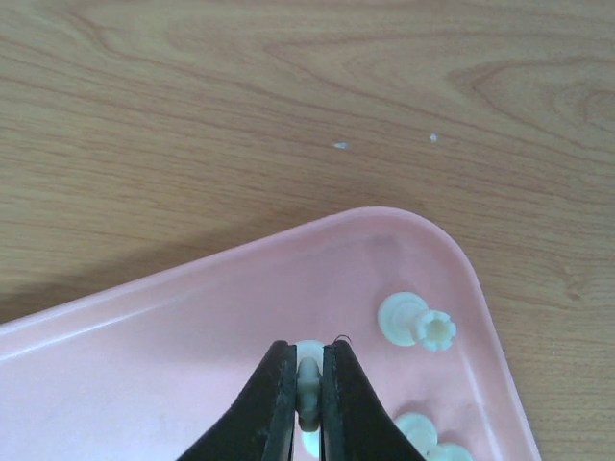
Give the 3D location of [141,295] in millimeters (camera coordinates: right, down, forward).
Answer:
(-51, 20, 115)

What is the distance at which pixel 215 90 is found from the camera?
131mm

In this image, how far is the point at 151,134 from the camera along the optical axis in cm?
12.7

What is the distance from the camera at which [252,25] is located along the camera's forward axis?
13.5cm

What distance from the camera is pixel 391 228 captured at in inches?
5.00

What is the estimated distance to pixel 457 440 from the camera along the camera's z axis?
0.421 feet

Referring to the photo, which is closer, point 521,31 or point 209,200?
point 209,200

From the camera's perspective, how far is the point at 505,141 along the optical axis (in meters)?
0.144

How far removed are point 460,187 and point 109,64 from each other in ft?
0.434

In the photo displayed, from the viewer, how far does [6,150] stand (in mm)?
121

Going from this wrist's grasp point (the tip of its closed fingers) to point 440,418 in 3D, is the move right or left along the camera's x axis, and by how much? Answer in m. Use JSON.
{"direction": "right", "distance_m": 0.044}

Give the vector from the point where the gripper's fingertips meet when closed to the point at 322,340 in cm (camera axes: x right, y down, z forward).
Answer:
(0.4, 0.3, 3.0)

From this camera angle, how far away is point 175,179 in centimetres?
12.7

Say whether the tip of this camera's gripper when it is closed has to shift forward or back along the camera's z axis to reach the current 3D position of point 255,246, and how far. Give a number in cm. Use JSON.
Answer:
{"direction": "forward", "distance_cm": 2.0}

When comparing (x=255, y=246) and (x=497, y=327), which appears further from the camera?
(x=497, y=327)

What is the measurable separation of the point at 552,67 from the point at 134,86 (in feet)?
0.524

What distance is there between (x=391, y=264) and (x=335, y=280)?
2.0 cm

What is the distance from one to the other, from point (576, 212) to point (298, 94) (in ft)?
0.381

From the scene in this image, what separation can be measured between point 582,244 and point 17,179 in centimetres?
20.3

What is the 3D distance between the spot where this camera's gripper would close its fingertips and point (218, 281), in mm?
44

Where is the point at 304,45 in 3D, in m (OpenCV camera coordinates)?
(-0.001, -0.067, 0.137)

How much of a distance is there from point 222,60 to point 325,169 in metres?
0.053

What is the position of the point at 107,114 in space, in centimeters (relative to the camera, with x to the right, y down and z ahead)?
(-6.8, -3.9, 12.6)

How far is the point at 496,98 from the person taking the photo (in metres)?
0.145
